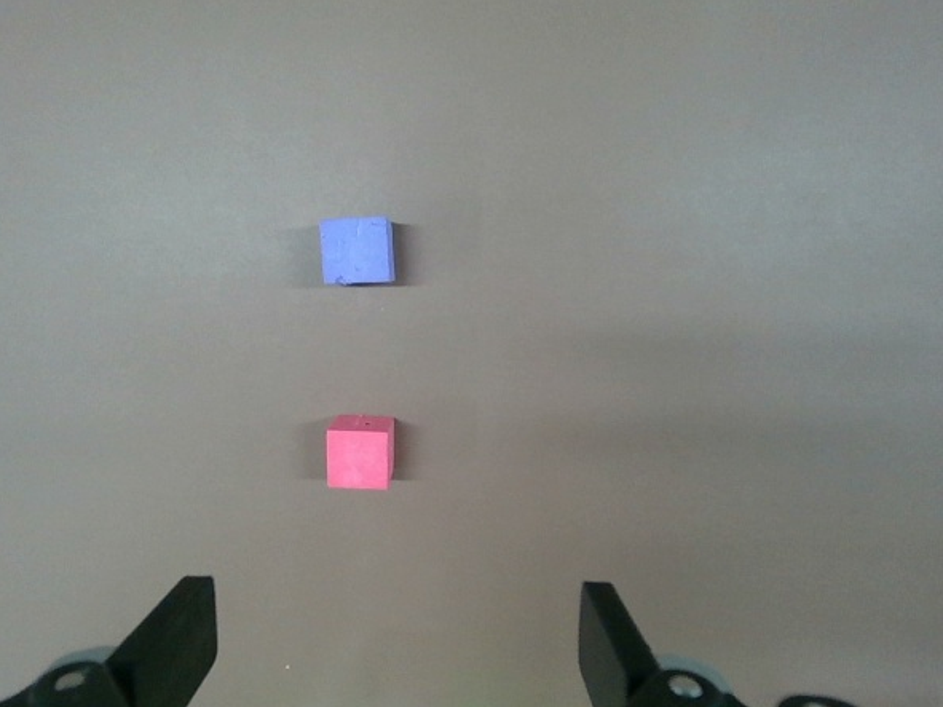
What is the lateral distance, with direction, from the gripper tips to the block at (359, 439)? Left 0.066m.
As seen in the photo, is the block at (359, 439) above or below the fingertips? Above.
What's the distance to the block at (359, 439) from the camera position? Approx. 0.601m.
